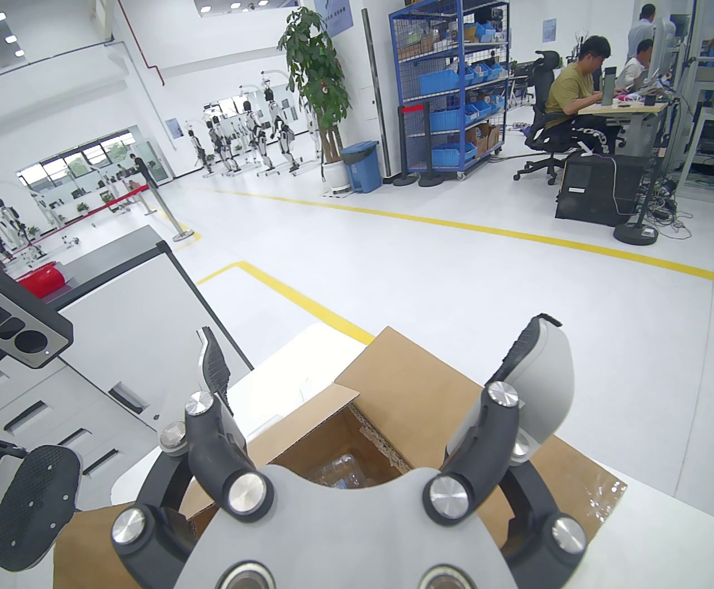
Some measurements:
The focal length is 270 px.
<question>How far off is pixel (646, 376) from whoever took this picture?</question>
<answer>1.01 m.</answer>
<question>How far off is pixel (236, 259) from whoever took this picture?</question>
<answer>2.57 m.</answer>
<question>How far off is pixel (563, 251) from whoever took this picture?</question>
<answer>1.72 m.</answer>
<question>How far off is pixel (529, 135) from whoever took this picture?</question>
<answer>2.64 m.</answer>
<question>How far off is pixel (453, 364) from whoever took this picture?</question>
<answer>1.27 m.</answer>
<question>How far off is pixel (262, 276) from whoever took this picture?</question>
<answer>2.22 m.</answer>
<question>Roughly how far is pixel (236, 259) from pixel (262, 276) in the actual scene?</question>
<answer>0.54 m.</answer>
